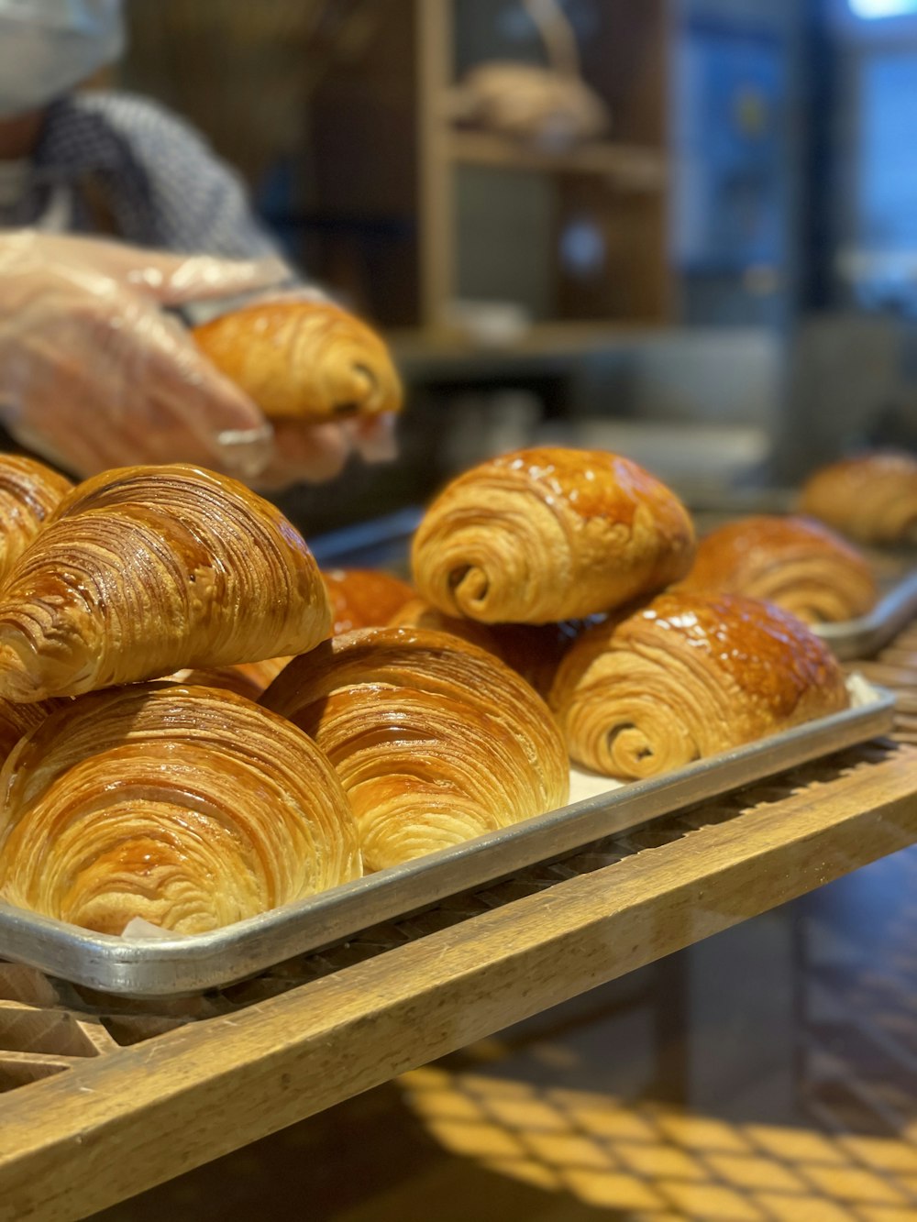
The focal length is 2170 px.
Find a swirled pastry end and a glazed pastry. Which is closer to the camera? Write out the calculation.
Swirled pastry end: at (690, 682), depth ≈ 77.6 cm
Glazed pastry: at (424, 738), depth ≈ 69.1 cm
Compare the depths: 69.1 < 77.6
Closer to the camera: glazed pastry
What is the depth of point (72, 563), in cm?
64.5
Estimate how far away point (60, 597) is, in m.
0.63
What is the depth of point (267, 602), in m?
0.67
